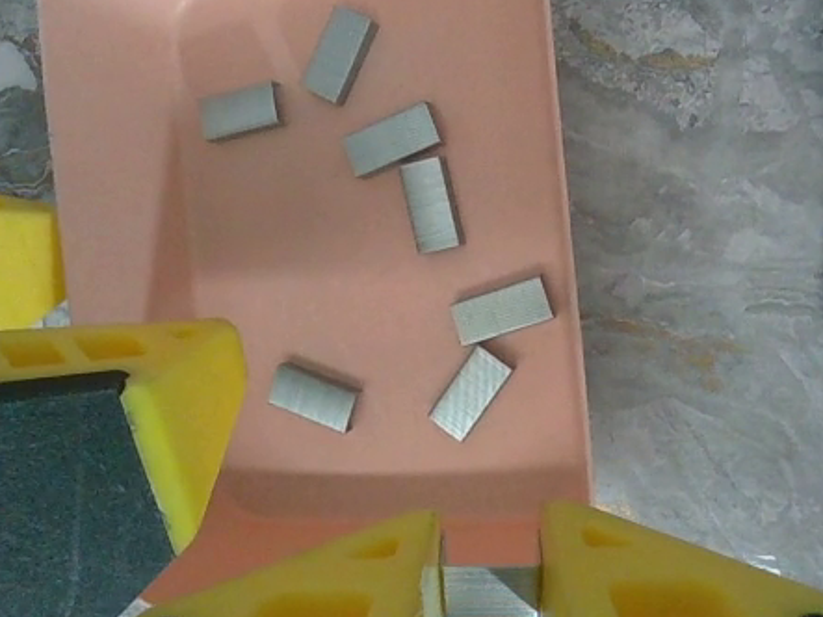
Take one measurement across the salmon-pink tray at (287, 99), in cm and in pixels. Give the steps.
Actual size ~ 13.8 cm
Opposite edges: (61, 236), (566, 187)
Size in the image = sqrt((566 - 61)**2 + (236 - 187)**2) = 507 px
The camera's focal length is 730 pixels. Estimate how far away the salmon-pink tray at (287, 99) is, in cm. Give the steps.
Depth = focal length * actual size / size in the image = 730 * 13.8 / 507 = 19.9 cm
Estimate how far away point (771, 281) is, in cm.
19.0
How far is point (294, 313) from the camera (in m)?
0.218
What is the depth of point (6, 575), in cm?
9.9
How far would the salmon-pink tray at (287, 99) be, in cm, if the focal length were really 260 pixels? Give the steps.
Depth = focal length * actual size / size in the image = 260 * 13.8 / 507 = 7.1 cm
